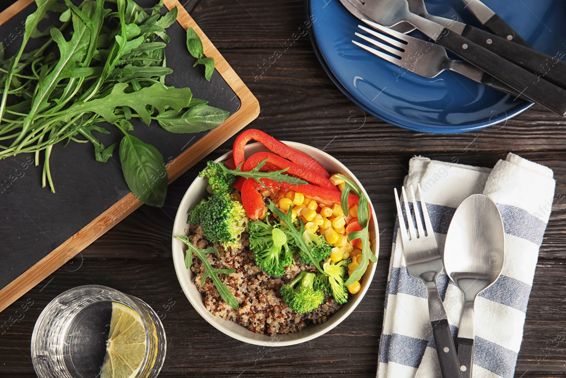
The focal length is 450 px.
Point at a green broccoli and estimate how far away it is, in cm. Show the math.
Pixel: (220, 219)
Edge pixels: (197, 204), (242, 232)
Size in the image = sqrt((242 - 197)^2 + (232 - 204)^2) = 53 px
Real size: about 3.9 cm
Depth = focal length * real size / size in the image = 450 * 3.9 / 53 = 33.1 cm
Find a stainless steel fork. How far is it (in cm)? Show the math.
Pixel: (421, 55)
Edge pixels: (355, 33), (529, 100)
Size in the image = sqrt((529 - 355)^2 + (100 - 33)^2) = 186 px
Real size: about 15.5 cm
Depth = focal length * real size / size in the image = 450 * 15.5 / 186 = 37.5 cm
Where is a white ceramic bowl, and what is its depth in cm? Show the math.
Pixel: (239, 328)
Edge pixels: (174, 224), (359, 301)
Size in the image = sqrt((359 - 174)^2 + (301 - 224)^2) = 200 px
Real size: about 15.6 cm
Depth = focal length * real size / size in the image = 450 * 15.6 / 200 = 35.1 cm
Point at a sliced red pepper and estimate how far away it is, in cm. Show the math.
Pixel: (276, 149)
Edge pixels: (236, 139), (328, 171)
Size in the image = sqrt((328 - 236)^2 + (171 - 139)^2) = 97 px
Real size: about 7.5 cm
Depth = focal length * real size / size in the image = 450 * 7.5 / 97 = 34.8 cm
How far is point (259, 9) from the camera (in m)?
0.398
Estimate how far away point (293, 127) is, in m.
0.400
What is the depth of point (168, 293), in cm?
40.0
